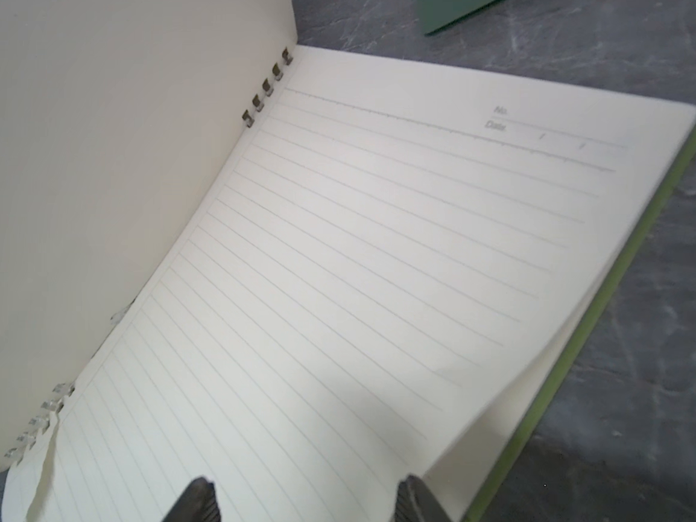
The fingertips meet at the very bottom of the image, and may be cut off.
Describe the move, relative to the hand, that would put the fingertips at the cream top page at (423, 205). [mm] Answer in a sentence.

Move the gripper 42 mm right, 40 mm up and 81 mm forward.

